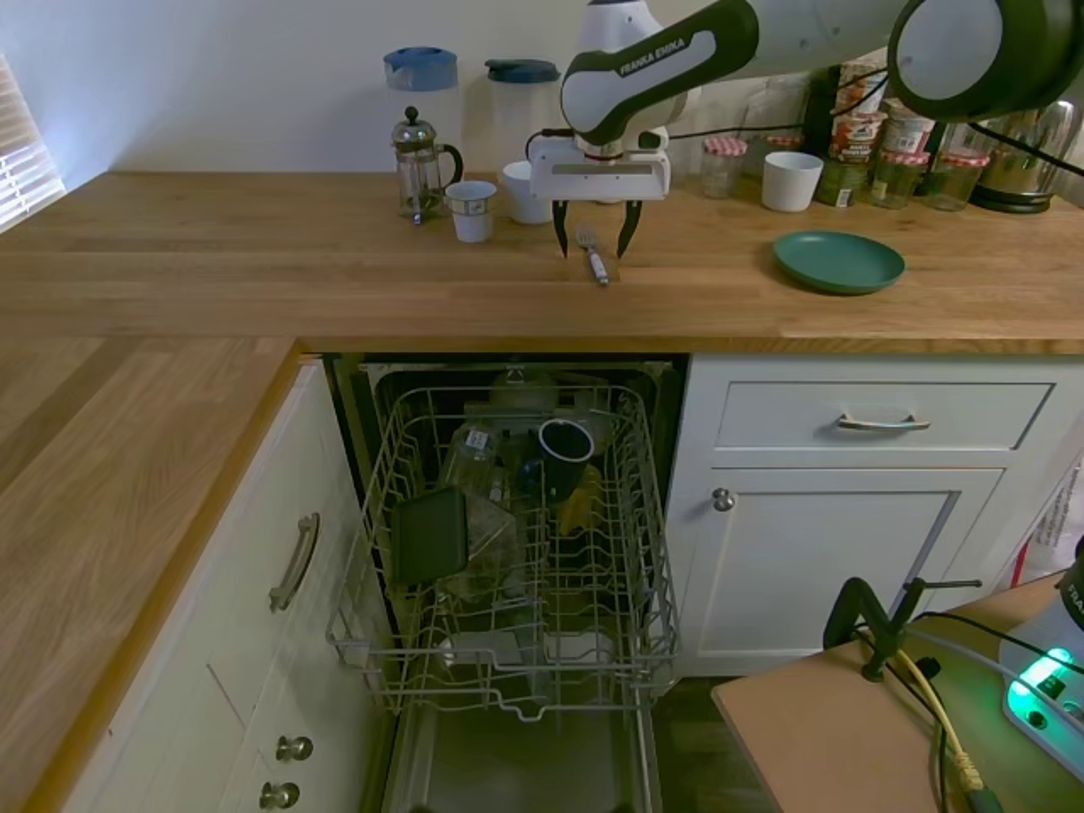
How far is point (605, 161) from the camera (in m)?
0.913
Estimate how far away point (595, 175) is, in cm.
93.9
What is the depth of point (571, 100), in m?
0.750
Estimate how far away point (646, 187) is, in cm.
95.2
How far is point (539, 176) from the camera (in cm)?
93.8
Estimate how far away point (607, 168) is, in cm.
93.5
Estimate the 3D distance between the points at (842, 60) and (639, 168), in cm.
35.6
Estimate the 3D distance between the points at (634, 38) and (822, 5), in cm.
27.6
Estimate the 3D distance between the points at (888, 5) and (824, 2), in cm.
5.2
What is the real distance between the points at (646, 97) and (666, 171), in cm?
25.1
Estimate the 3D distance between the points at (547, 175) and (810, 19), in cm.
42.3
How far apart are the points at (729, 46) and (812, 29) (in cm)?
7.0
